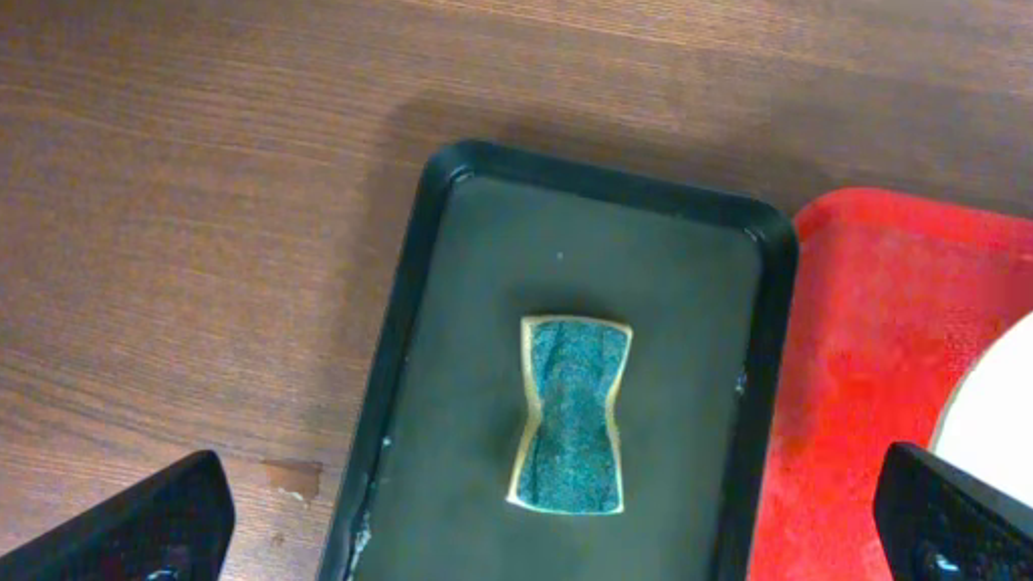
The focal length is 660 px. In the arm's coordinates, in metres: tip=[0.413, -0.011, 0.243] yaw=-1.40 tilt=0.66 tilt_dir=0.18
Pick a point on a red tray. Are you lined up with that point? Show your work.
Red tray: pixel (927, 271)
Going straight down, the gripper lands at: (557, 417)
Error right in the image ≈ 0.200 m
Error up in the image ≈ 0.077 m
Image right, in the arm's axes = (cos(yaw), sin(yaw)) = (cos(-1.40), sin(-1.40)) = (0.170, -0.985)
Image up, in the arm's axes = (-sin(yaw), cos(yaw)) = (0.985, 0.170)
Move = error right × image right + error up × image up = 0.200 × (0.170, -0.985) + 0.077 × (0.985, 0.170) = (0.110, -0.184) m
Target = tip + move = (0.413, -0.011) + (0.110, -0.184) = (0.523, -0.195) m
Length of the move = √(0.110² + (-0.184)²) = 0.214 m
Lined up (within 0.02 m)? 0.214 ≥ 0.02, so no
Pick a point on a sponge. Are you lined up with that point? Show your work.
Sponge: pixel (567, 481)
Going straight down, the gripper lands at: (557, 417)
Error right in the image ≈ 0.005 m
Error up in the image ≈ -0.029 m
Image right, in the arm's axes = (cos(yaw), sin(yaw)) = (cos(-1.40), sin(-1.40)) = (0.170, -0.985)
Image up, in the arm's axes = (-sin(yaw), cos(yaw)) = (0.985, 0.170)
Move = error right × image right + error up × image up = 0.005 × (0.170, -0.985) + (-0.029) × (0.985, 0.170) = (-0.028, -0.010) m
Target = tip + move = (0.413, -0.011) + (-0.028, -0.010) = (0.385, -0.021) m
Length of the move = √((-0.028)² + (-0.010)²) = 0.030 m
Lined up (within 0.02 m)? 0.030 ≥ 0.02, so no
